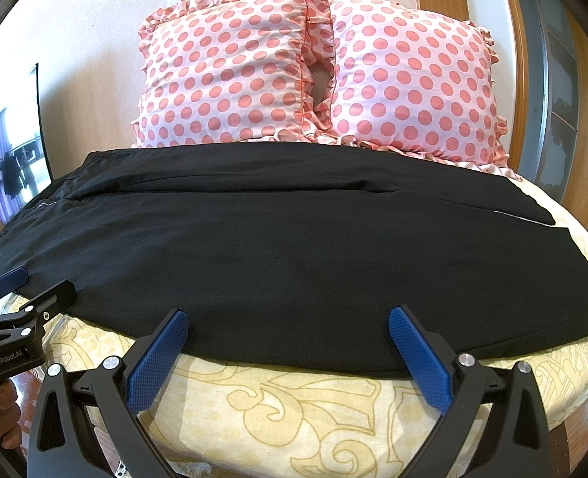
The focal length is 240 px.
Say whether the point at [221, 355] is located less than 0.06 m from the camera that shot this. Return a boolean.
false
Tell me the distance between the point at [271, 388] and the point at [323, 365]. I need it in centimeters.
2.6 cm
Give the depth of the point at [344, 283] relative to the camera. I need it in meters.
0.139 m
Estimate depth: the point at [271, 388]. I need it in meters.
0.093 m
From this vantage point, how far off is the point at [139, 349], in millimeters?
72 mm
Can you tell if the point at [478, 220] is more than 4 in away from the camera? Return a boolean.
true
